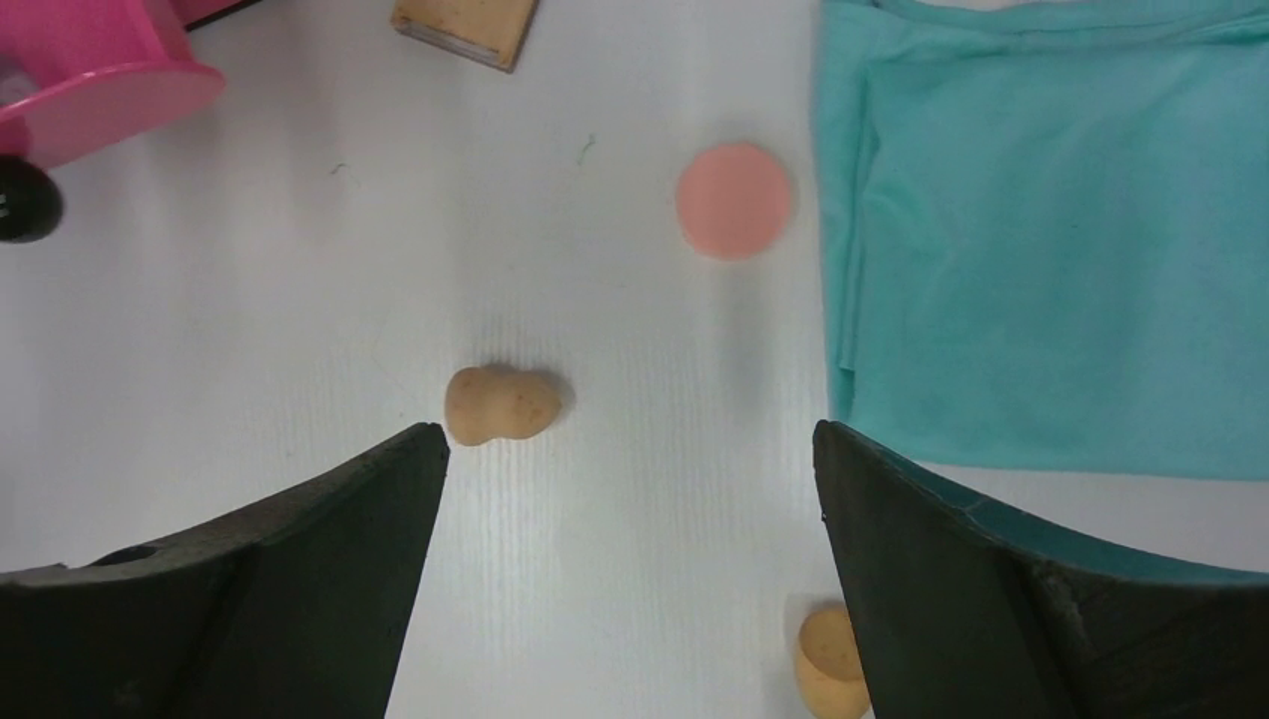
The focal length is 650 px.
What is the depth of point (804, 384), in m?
0.32
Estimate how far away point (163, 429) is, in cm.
36.4
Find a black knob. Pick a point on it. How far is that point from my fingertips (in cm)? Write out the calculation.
Where the fingertips would meet: pixel (624, 435), depth: about 15.0 cm
Black knob: pixel (29, 190), depth: about 22.3 cm
Forward = object depth - fingertip depth = 22.3 - 15.0 = 7.3 cm
Right of the fingertips: about -20.7 cm
Down from the fingertips: about -7.6 cm
Straight-line distance = sqrt(forward^2 + right^2 + down^2) = sqrt(7.3^2 + (-20.7)^2 + (-7.6)^2) = 23.2 cm
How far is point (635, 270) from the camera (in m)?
0.33
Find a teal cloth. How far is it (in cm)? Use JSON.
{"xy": [1042, 134], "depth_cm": 28.7}
